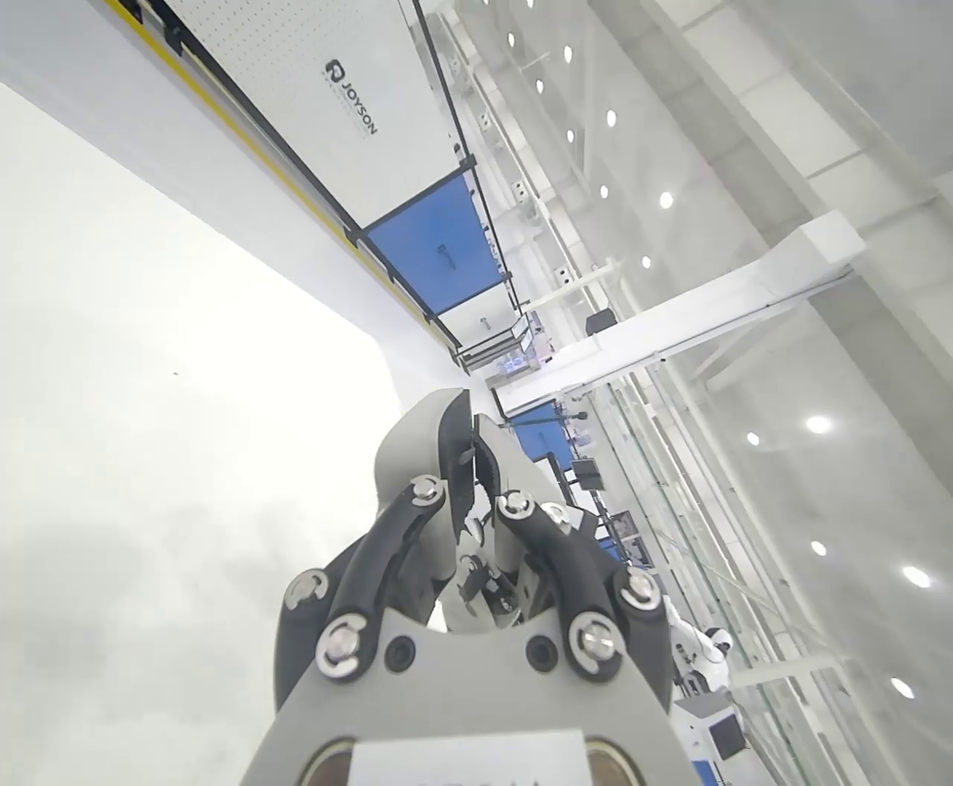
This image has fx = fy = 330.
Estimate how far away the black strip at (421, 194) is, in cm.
222.6
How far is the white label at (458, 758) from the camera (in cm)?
4.7
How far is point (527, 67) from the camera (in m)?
4.658
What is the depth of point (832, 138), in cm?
229.2
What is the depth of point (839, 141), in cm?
227.3
